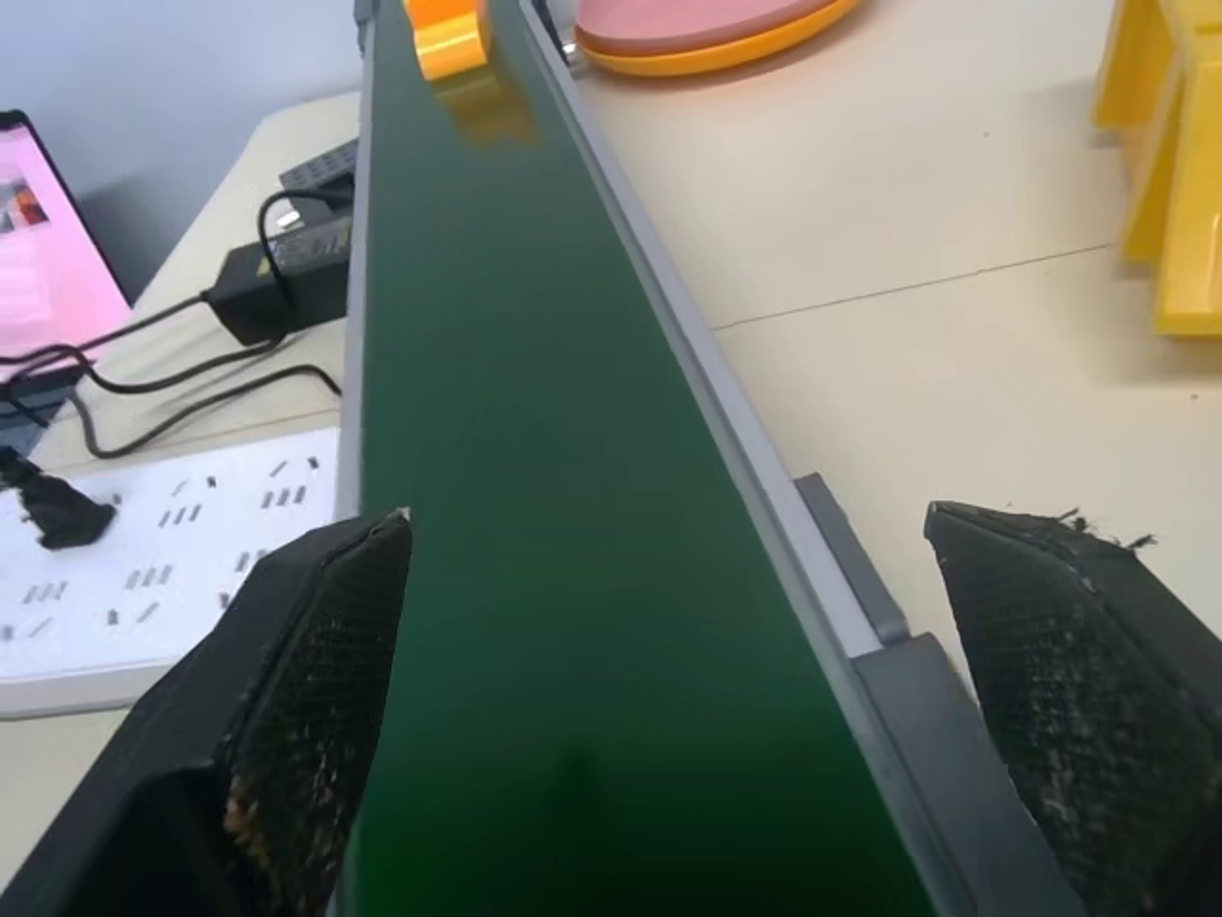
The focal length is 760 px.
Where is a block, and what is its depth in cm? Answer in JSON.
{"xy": [451, 33], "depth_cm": 37.3}
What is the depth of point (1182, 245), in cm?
19.4
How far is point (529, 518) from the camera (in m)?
0.159
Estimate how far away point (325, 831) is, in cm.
7.1
